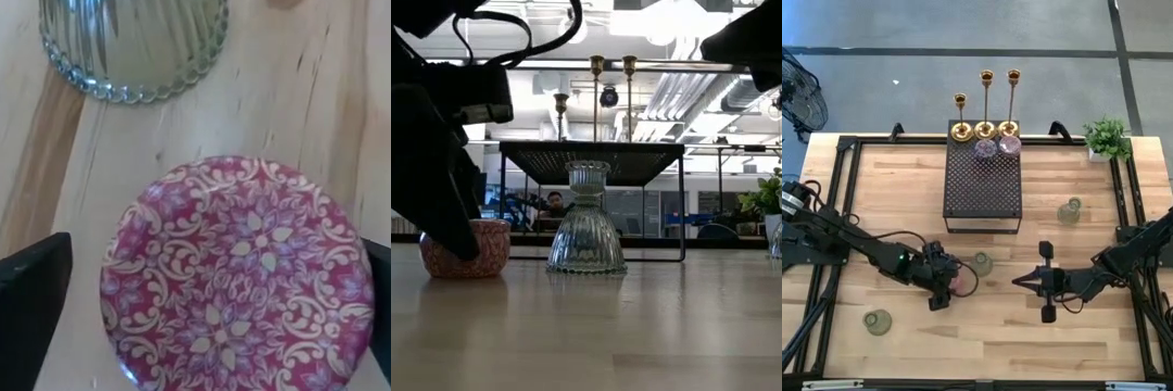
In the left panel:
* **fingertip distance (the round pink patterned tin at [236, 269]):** 0.025 m
